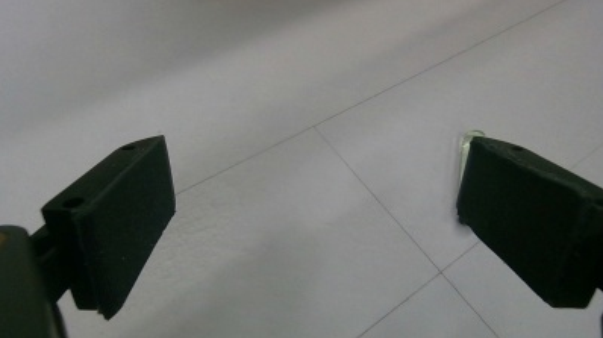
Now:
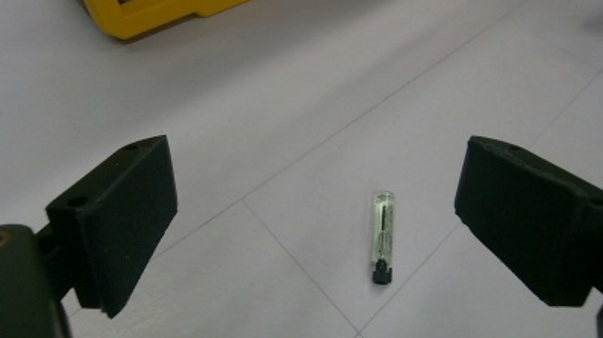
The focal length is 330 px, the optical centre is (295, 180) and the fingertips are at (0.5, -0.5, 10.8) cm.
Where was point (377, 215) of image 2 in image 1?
[462, 154]
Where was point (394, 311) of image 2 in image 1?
[482, 255]
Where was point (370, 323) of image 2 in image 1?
[454, 264]
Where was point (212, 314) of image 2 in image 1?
[279, 232]
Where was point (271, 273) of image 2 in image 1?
[344, 200]
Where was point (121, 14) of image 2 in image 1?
out of view
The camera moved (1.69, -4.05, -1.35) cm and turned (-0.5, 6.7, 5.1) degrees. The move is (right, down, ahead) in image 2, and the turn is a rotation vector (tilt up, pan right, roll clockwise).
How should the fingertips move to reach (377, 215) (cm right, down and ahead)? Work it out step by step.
Same point in image 1: (462, 154)
Lens distortion: small
Corrected for the turn = (462, 154) rotated by (0.5, -6.7, -5.1) degrees = (413, 140)
Parallax in y = 140 - 215 = -75 px
Pixels from centre = 140 - 180 = -40 px
Depth = (focal length · move down - pixels from centre · move ahead) / parallax = (330 · (-4.05) - (-40) · (-1.35)) / (-75) = (-1336.5 - 54) / (-75) = -1390.5 / (-75) = 18.5 cm
Right of the camera = (x - centre x) · depth / focal length = (377 - 295) · 18.5 / 330 = 4.6 cm
Down from the camera = (y - centre y) · depth / focal length = (215 - 180) · 18.5 / 330 = 2.0 cm
From the fingertips = (right, down, depth) - fingertips = (4.6, 2.0, 18.5) - (0.5, -0.5, 10.8) = (4.1, 2.5, 7.7) cm
Would the fingertips close on that exact spot? no
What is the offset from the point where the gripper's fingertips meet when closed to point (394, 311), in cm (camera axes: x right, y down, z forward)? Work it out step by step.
Same point in image 1: (482, 255)
Lens distortion: small
Corrected for the turn = (482, 255) rotated by (0.5, -6.7, -5.1) degrees = (439, 234)
Parallax in y = 234 - 311 = -77 px
Pixels from centre = 234 - 180 = 54 px
Depth = (focal length · move down - pixels from centre · move ahead) / parallax = (330 · (-4.05) - 54 · (-1.35)) / (-77) = (-1336.5 - (-72.9)) / (-77) = -1263.6 / (-77) = 16.4 cm
Right of the camera = (x - centre x) · depth / focal length = (394 - 295) · 16.4 / 330 = 4.9 cm
Down from the camera = (y - centre y) · depth / focal length = (311 - 180) · 16.4 / 330 = 6.5 cm
From the fingertips = (right, down, depth) - fingertips = (4.9, 6.5, 16.4) - (0.5, -0.5, 10.8) = (4.4, 7.0, 5.6) cm
Would the fingertips close on that exact spot? no
